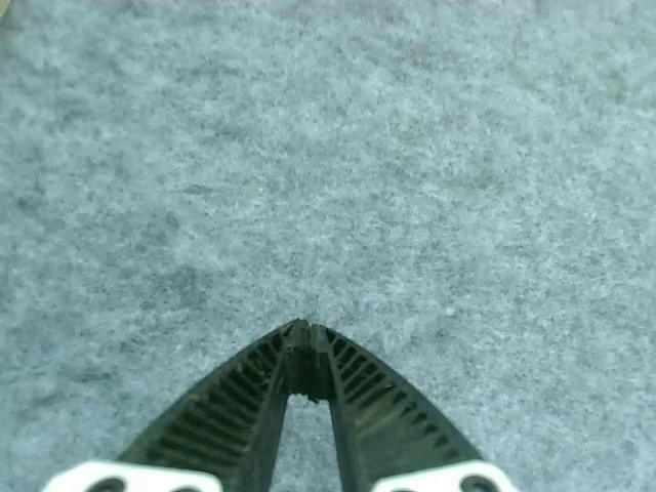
[INFO] real distance point (424, 465) to point (148, 45): 14 cm
[INFO] point (578, 362) compared to point (246, 473), nearer: point (246, 473)
[INFO] camera proximity point (424, 465) vs point (366, 340): point (424, 465)
